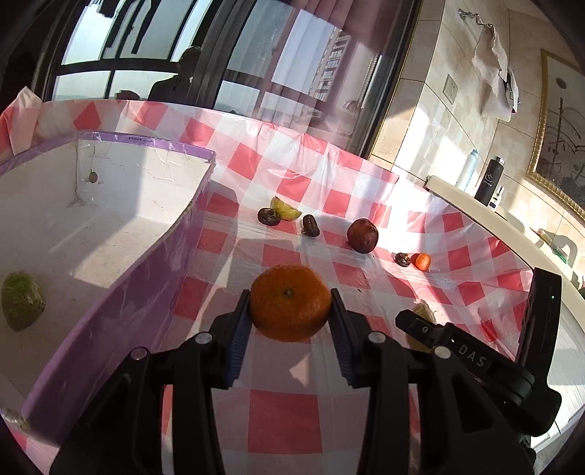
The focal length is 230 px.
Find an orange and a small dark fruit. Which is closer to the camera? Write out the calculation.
Orange: at (289, 297), depth ≈ 9.8 cm
Small dark fruit: at (269, 216), depth ≈ 38.7 cm
Comparison: 9.8 < 38.7
Answer: orange
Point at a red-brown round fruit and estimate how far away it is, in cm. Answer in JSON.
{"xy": [362, 233], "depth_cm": 40.4}
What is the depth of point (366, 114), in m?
0.640
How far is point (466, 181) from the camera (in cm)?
62.5
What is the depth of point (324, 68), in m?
0.546
